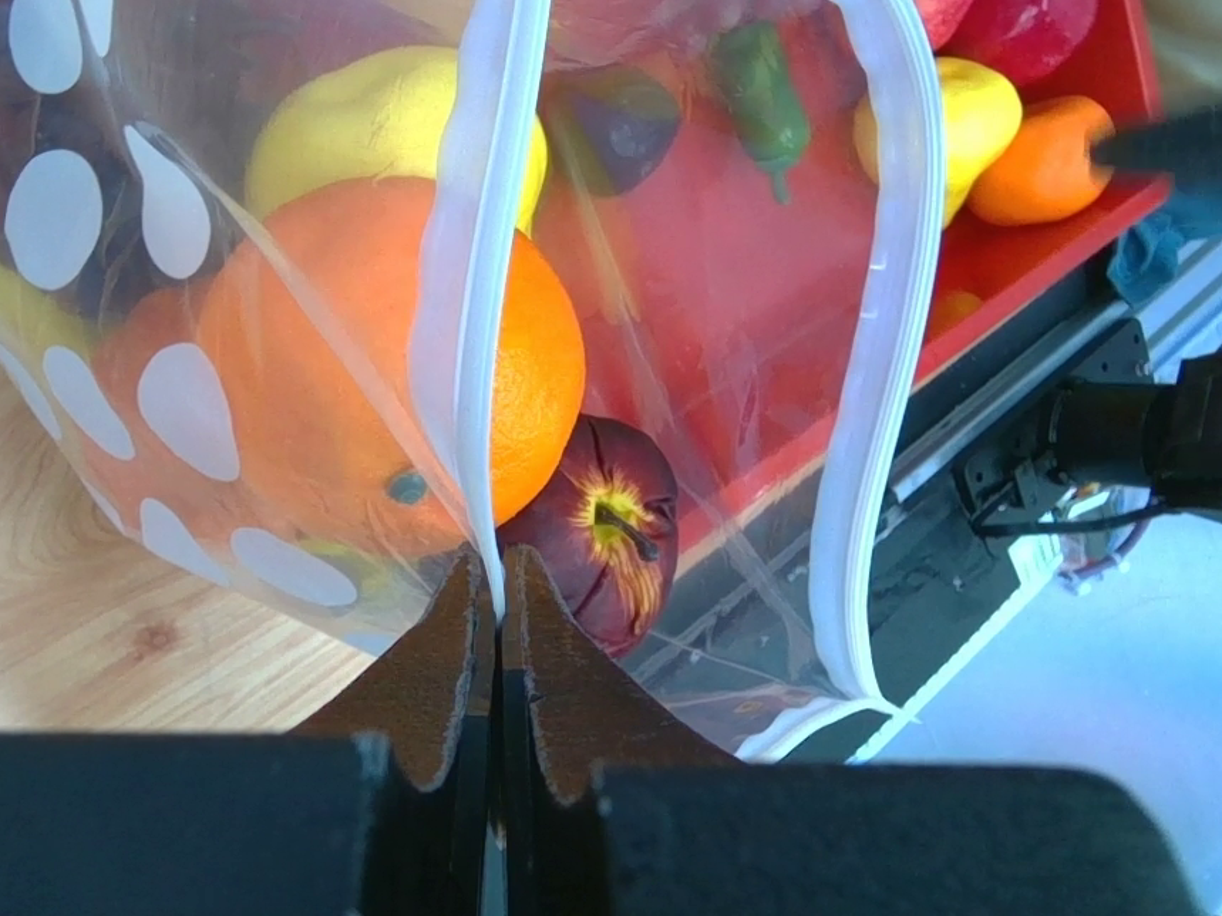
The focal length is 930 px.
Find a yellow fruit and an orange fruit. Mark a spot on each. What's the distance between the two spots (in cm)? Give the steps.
Yellow fruit: at (982, 108), depth ≈ 41.6 cm
Orange fruit: at (1039, 182), depth ≈ 45.0 cm
Gap in the image plane ≈ 5.1 cm
Depth gap = 45.0 - 41.6 = 3.4 cm
Distance = √(gap in the image plane² + depth gap²) = √(5.1² + 3.4²) = 6.1 cm
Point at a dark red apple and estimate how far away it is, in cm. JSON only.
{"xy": [1026, 23], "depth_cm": 43.6}
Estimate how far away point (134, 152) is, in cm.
16.6
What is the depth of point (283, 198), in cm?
16.3
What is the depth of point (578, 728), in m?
0.08
